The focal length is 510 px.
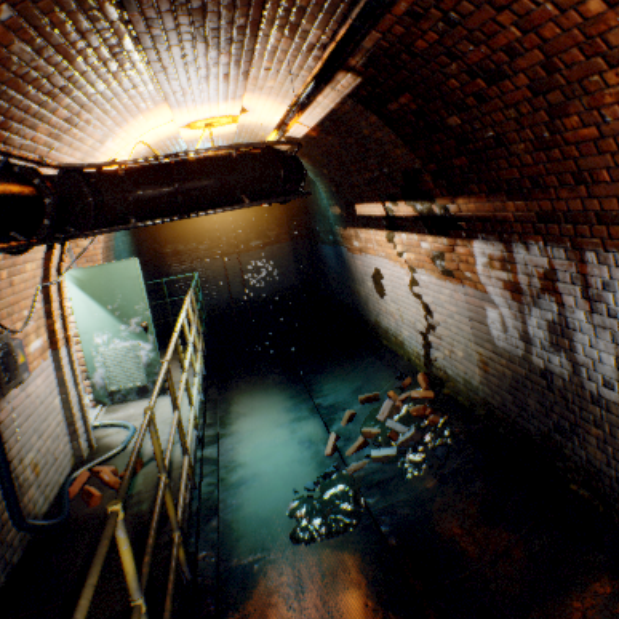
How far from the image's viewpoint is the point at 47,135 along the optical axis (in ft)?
13.8

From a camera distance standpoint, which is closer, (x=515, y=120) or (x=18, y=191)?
(x=18, y=191)

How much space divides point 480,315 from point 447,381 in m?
1.63

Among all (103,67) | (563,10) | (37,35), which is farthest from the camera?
(103,67)

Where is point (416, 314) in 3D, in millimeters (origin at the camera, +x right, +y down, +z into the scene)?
(1515, 37, 7214)

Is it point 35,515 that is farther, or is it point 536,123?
point 35,515

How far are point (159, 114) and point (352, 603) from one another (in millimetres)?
5451

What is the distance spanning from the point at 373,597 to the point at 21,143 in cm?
479

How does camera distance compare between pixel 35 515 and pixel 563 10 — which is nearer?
pixel 563 10

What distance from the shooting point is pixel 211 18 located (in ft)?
9.99

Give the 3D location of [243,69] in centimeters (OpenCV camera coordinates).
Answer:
(-58, -214, 434)

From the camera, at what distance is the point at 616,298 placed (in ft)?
10.7

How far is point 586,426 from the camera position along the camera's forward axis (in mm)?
4029

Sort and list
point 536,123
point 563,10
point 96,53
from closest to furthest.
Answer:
point 563,10 < point 536,123 < point 96,53

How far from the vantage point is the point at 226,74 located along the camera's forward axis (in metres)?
4.40

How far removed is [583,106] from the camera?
2.70 metres

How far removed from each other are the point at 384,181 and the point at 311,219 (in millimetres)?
7333

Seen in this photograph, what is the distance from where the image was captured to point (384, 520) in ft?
18.2

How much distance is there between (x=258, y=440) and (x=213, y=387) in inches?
106

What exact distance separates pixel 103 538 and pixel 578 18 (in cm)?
320

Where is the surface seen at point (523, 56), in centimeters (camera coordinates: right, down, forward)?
(122, -144, 272)

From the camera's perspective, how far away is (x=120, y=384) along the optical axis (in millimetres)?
7956

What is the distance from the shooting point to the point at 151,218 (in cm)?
430
